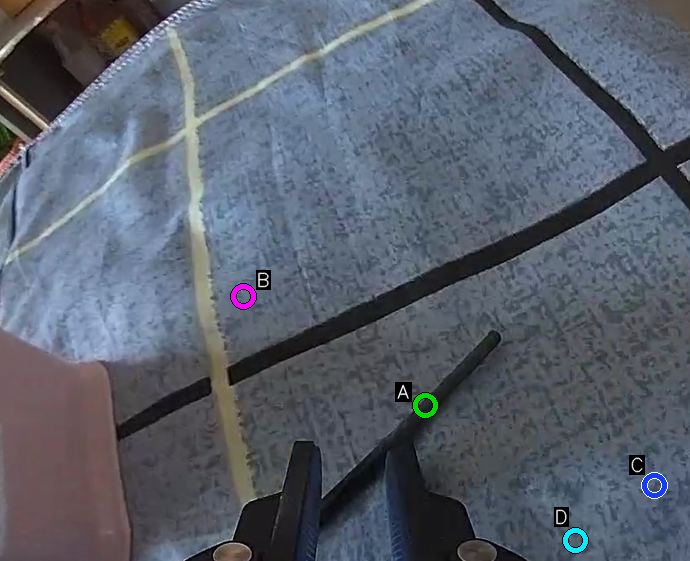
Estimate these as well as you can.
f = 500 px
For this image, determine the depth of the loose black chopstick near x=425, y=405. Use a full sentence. The range from the camera to the loose black chopstick near x=425, y=405 is 13.1 cm.
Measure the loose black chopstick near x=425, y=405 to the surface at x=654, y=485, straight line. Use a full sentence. The distance of the loose black chopstick near x=425, y=405 from the surface at x=654, y=485 is about 6.5 cm.
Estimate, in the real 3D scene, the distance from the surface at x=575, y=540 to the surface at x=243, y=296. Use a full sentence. The estimated distance from the surface at x=243, y=296 to the surface at x=575, y=540 is 13.4 cm.
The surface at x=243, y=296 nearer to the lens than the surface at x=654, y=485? Nope.
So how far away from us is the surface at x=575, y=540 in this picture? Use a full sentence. The distance from the camera to the surface at x=575, y=540 is 9.8 cm.
